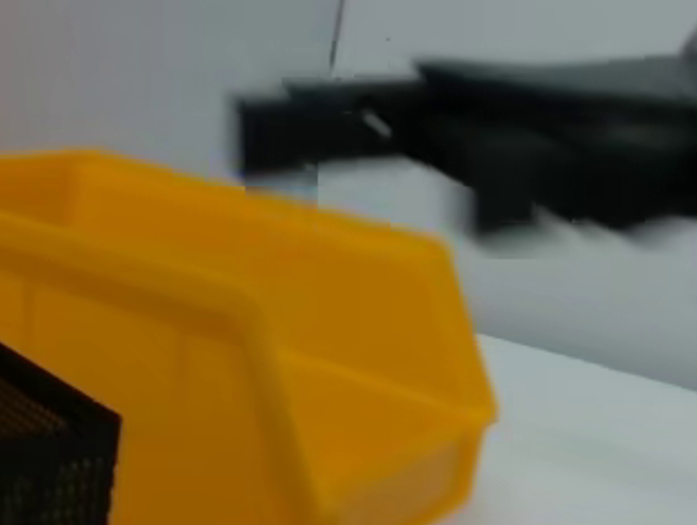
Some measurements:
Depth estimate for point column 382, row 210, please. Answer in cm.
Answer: 92.7 cm
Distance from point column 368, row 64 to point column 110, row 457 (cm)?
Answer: 62.3 cm
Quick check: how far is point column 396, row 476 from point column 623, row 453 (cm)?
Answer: 27.0 cm
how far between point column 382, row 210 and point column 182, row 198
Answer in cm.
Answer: 36.2 cm
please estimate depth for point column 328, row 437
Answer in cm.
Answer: 54.6 cm
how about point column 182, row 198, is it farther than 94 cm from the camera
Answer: Nope
